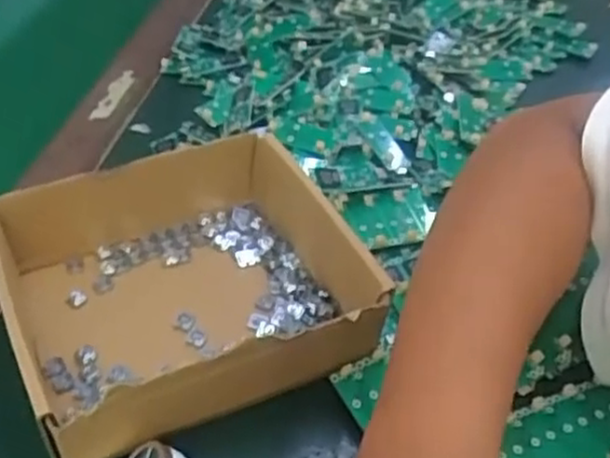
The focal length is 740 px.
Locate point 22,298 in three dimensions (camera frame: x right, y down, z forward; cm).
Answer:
(-15.3, 3.8, 39.0)

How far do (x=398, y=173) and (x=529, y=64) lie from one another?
0.180 meters

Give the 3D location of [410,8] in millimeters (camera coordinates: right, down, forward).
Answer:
(87, -183, 618)

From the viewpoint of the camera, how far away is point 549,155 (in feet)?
1.203

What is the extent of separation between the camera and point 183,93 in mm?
556

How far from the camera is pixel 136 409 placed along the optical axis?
0.984 ft

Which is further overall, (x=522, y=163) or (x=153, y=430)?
(x=522, y=163)

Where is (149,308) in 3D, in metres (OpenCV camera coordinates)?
(-0.083, 0.042, 0.389)

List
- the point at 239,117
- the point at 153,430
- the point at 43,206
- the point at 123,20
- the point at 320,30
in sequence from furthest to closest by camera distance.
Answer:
the point at 123,20 > the point at 320,30 > the point at 239,117 > the point at 43,206 > the point at 153,430

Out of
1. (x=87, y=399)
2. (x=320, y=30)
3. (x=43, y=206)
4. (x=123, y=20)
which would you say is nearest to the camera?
(x=87, y=399)

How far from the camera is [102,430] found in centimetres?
29.8

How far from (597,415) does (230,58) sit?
356 millimetres

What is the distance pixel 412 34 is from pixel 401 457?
42.8 cm

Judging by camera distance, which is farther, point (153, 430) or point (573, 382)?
point (573, 382)

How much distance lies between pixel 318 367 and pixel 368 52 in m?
0.282

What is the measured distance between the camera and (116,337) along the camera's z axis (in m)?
0.375

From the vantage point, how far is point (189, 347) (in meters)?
0.372

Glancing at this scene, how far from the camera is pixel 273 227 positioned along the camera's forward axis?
0.432m

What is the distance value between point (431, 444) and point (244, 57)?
1.262 ft

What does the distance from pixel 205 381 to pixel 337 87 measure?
0.938 feet

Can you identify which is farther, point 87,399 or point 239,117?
point 239,117

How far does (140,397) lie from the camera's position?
0.296m

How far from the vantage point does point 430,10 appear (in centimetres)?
62.0
